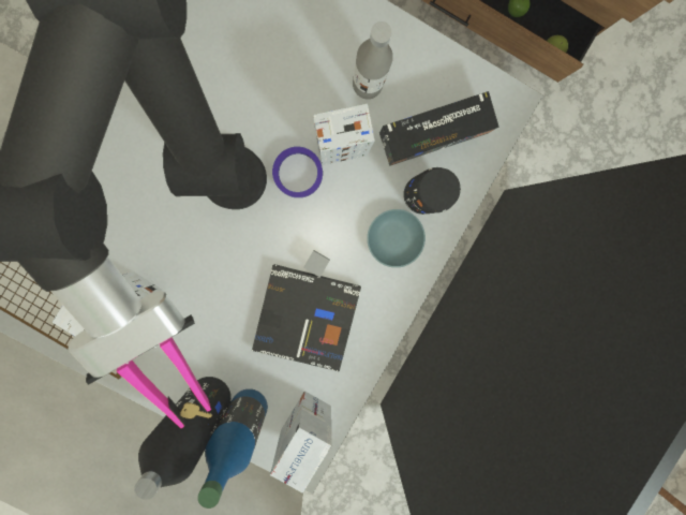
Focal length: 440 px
camera range to the bottle located at (x=233, y=443): 69.5 cm
the box located at (x=306, y=318) distance from viewpoint: 86.5 cm
the surface at (x=296, y=341) behind the surface at (x=87, y=335) (depth): 37.7 cm
proximity winner the surface at (x=393, y=113) vs the surface at (x=105, y=52): the surface at (x=105, y=52)
